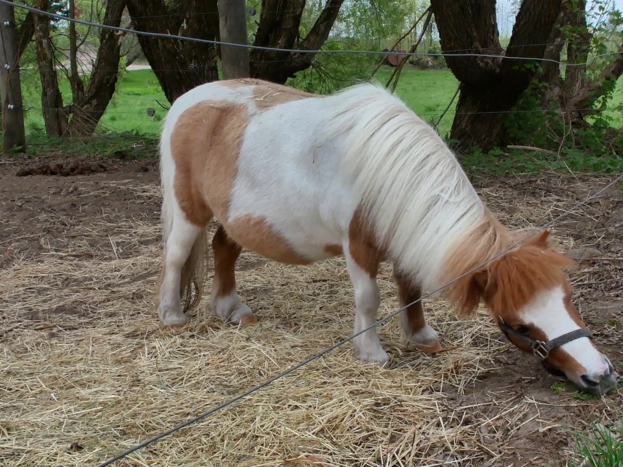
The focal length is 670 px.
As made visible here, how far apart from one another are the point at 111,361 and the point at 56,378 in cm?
27

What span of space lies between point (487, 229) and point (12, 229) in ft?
14.1

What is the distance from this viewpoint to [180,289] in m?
4.08

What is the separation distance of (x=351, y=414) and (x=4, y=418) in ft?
4.73

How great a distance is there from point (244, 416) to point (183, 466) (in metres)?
0.38

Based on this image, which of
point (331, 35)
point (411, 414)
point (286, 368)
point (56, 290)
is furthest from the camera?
point (331, 35)

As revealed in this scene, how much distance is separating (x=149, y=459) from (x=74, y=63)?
962 centimetres

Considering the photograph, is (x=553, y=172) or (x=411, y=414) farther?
(x=553, y=172)

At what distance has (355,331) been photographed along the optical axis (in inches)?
134

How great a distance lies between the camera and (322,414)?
2718 mm

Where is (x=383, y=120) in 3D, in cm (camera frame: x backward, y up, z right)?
(-302, 51, 32)

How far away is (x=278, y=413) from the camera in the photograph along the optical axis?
2.75m

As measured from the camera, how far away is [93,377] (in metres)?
3.23

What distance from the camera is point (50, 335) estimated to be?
3.85 m

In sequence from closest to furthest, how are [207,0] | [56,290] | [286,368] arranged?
[286,368]
[56,290]
[207,0]

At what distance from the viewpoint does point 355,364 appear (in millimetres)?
3175

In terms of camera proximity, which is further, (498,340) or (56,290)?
(56,290)

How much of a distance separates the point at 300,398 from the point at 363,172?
1.01 meters

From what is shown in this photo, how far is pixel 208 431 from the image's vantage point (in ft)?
8.72

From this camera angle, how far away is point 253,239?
349cm

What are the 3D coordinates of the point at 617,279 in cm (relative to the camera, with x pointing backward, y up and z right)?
(-361, -25, 168)

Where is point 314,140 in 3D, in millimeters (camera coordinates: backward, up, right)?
(-3222, 446, 15)

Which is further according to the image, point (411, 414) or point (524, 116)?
point (524, 116)
